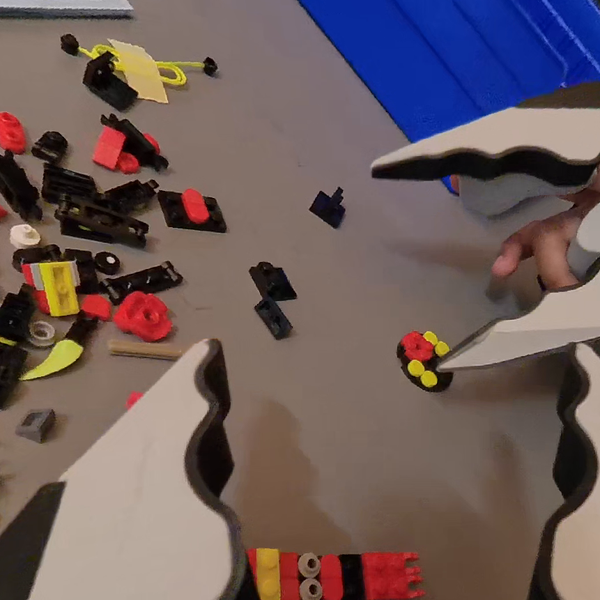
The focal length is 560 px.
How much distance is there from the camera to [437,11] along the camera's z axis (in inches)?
13.80

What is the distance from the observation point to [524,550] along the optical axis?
22.3 centimetres

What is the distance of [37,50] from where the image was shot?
10.62 inches

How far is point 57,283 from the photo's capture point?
0.639ft

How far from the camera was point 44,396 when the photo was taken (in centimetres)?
17.8

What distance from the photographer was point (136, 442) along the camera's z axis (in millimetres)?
101

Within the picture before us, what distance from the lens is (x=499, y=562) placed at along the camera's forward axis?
0.21 m
